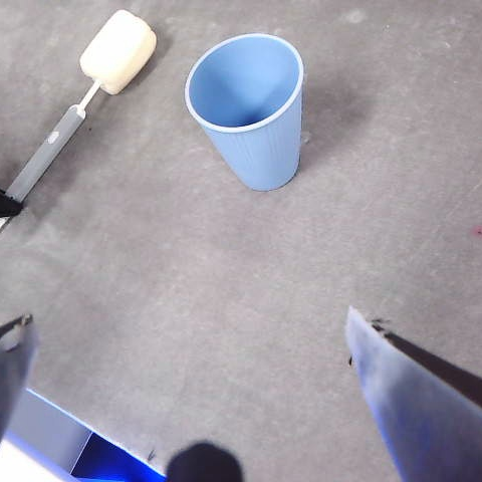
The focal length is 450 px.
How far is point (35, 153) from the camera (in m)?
0.501
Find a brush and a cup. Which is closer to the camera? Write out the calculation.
Brush: at (54, 152), depth ≈ 49.3 cm
Cup: at (254, 110), depth ≈ 39.3 cm
Compare the depths: 39.3 < 49.3
Closer: cup
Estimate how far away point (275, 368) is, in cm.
33.9
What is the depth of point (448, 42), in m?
0.398
